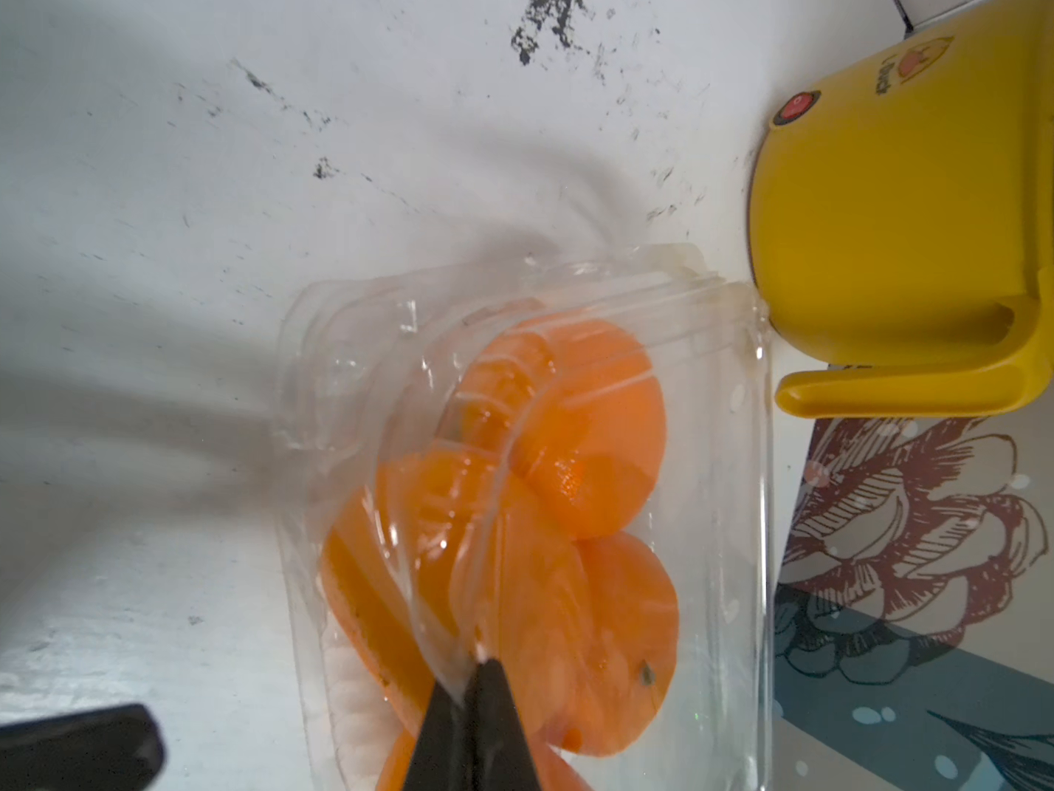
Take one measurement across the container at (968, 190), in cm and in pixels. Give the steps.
Actual span ~ 16.9 cm
Opposite edges: (936, 21), (1007, 410)
Span in pixels = sqrt((1007 - 936)**2 + (410 - 21)**2) = 395 px
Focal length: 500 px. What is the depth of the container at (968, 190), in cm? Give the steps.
Distance from the camera = focal length * actual span / span in pixels = 500 * 16.9 / 395 = 21.4 cm
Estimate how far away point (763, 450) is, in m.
0.310
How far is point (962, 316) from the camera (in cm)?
21.1
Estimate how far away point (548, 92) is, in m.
0.208
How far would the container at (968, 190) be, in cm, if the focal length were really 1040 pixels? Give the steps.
Distance from the camera = focal length * actual span / span in pixels = 1040 * 16.9 / 395 = 44.5 cm
